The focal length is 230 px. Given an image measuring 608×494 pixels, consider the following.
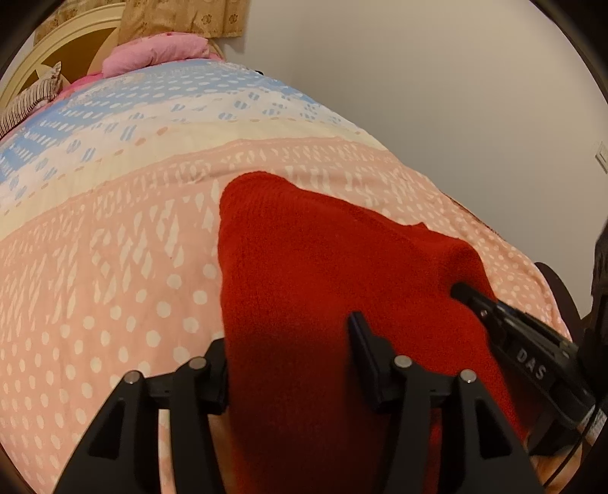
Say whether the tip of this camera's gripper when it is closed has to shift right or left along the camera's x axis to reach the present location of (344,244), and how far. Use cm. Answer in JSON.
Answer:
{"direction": "right", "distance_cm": 2.9}

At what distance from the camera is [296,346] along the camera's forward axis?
91mm

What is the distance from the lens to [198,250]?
0.156m

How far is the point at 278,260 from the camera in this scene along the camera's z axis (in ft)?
0.381

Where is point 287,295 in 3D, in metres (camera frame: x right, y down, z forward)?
(-0.004, 0.016, 0.104)

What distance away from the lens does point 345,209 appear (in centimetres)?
16.0

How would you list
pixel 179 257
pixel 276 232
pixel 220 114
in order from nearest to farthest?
pixel 276 232 → pixel 179 257 → pixel 220 114

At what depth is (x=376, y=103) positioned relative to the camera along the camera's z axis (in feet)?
3.408

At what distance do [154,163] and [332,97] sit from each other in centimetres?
150.4

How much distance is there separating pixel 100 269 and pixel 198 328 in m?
0.091

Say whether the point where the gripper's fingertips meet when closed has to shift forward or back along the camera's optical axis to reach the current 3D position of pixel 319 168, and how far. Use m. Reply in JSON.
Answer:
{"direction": "forward", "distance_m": 0.116}

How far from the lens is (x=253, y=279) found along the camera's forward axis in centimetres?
10.6

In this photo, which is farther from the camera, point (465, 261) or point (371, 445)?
point (465, 261)

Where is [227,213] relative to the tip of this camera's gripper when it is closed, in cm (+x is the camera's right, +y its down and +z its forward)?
(-4.5, -6.5, 1.5)

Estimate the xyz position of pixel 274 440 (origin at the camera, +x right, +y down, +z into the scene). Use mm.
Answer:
(-8, 69, 69)

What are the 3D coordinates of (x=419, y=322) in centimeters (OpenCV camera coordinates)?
(7.0, 3.6, 11.7)

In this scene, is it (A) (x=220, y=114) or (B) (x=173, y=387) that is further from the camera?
(A) (x=220, y=114)

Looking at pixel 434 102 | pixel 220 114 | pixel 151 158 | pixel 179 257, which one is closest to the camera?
pixel 179 257

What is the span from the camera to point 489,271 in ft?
0.727

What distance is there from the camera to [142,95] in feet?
1.147

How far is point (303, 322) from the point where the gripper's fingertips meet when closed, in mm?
33

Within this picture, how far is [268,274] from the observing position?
4.31 inches

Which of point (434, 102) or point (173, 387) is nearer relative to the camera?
point (173, 387)

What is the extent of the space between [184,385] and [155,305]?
0.275ft

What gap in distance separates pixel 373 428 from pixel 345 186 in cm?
22.0

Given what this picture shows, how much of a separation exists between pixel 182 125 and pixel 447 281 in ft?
1.168

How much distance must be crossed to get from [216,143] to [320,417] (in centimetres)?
28.0
